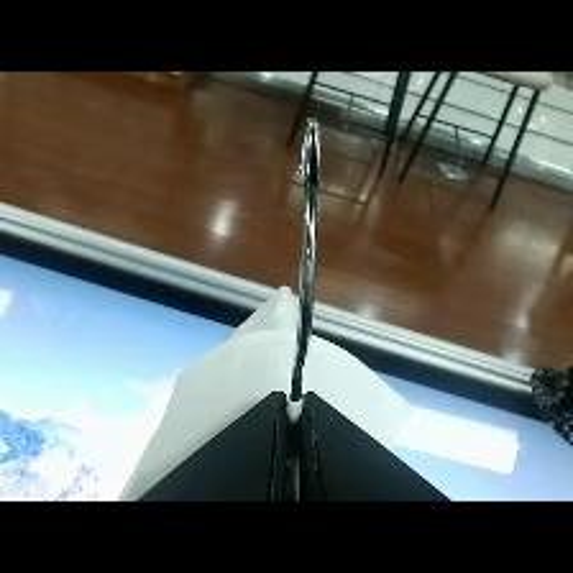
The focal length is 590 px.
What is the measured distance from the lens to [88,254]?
89.4 cm

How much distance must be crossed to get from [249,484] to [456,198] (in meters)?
3.26

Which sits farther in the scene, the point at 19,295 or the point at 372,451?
the point at 19,295

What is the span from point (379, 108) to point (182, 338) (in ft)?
9.91

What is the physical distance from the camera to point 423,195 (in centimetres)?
304.6

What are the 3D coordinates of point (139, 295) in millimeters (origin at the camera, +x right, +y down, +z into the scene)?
(-172, -34, 878)

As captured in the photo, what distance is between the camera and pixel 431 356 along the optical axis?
90.6 centimetres

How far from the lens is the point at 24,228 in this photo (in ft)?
2.95

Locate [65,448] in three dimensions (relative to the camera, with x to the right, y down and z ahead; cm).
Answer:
(-21.5, 14.9, 66.9)

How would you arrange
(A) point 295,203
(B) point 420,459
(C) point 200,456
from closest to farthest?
(C) point 200,456, (B) point 420,459, (A) point 295,203

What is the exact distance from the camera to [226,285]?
2.974 feet

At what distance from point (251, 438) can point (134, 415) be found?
618mm

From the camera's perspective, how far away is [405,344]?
91.4cm

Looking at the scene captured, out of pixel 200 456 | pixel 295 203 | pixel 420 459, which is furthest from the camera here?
pixel 295 203

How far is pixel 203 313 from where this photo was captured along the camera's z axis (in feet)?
2.91

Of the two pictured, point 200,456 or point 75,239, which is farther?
point 75,239

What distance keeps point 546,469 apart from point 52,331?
711mm

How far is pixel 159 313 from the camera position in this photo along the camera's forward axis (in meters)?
0.86

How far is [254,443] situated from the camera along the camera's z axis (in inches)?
5.08

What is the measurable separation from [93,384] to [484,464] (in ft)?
1.76

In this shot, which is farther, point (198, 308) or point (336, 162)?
point (336, 162)

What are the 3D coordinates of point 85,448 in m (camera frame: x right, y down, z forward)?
(-0.194, 0.151, 0.676)

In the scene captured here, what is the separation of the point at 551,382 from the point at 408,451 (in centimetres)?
29.9
